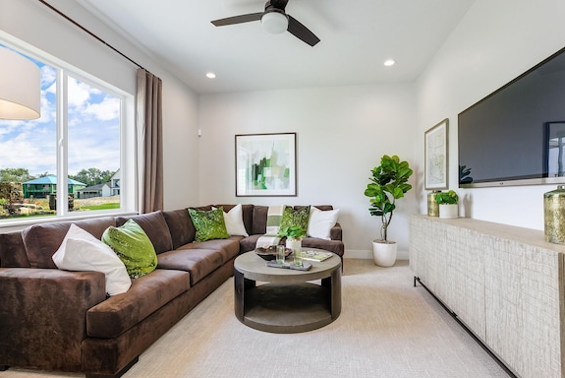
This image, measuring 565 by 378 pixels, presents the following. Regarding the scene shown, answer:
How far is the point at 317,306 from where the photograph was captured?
248 centimetres

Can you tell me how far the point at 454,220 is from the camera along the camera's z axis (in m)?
2.55

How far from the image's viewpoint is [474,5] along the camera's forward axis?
8.48 ft

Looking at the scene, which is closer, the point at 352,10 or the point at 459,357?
the point at 459,357

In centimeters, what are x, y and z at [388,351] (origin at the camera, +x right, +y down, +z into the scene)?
(74, 113, 188)

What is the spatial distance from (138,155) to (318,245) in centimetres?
260

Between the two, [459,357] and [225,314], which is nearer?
[459,357]

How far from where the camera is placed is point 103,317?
1648 millimetres

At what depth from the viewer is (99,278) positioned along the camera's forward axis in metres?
1.79

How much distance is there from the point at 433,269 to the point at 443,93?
213 centimetres

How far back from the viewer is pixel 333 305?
7.65ft

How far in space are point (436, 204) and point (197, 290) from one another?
257 cm

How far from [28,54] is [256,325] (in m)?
2.95

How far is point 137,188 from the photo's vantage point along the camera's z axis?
3532 mm

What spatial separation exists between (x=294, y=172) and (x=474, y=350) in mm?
3449

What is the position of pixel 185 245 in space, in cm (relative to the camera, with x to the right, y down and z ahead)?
(-124, 73, 355)

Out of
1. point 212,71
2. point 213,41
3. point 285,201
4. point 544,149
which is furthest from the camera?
point 285,201

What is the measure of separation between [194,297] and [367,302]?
1690 mm

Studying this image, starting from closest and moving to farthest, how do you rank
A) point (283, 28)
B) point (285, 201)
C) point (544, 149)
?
point (544, 149)
point (283, 28)
point (285, 201)

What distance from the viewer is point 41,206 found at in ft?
8.27

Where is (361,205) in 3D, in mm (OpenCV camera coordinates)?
(1330, 279, 4629)

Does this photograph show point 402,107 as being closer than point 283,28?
No

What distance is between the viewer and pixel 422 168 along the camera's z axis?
422 cm
